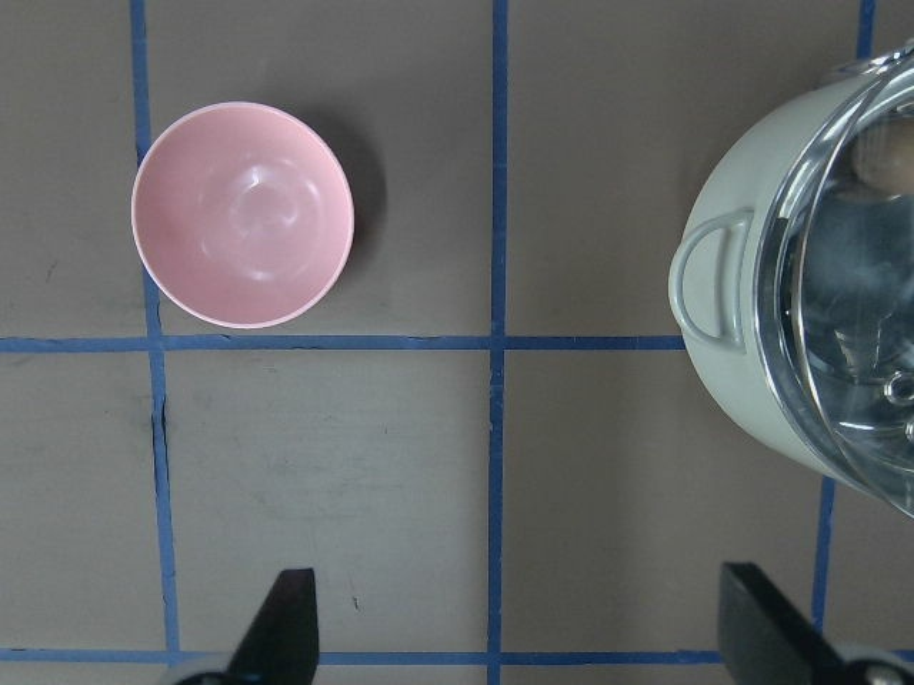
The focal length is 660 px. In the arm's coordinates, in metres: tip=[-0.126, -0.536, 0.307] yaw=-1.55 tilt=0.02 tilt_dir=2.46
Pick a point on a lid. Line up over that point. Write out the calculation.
Lid: pixel (849, 293)
Spot straight below the gripper: (483, 374)
Error right in the picture ~ 0.230 m
Error up in the picture ~ 0.056 m
Picture right, in the arm's axes = (cos(yaw), sin(yaw)) = (cos(-1.55), sin(-1.55)) = (0.021, -1.000)
Picture up, in the arm's axes = (-sin(yaw), cos(yaw)) = (1.000, 0.021)
Move = error right * picture right + error up * picture up = 0.230 * (0.021, -1.000) + 0.056 * (1.000, 0.021) = (0.061, -0.229) m
Target = tip + move = (-0.126, -0.536) + (0.061, -0.229) = (-0.065, -0.765) m
Length of the move = sqrt(0.061**2 + (-0.229)**2) = 0.237 m
Lined up already (within 0.02 m)? 0.237 >= 0.02, so no
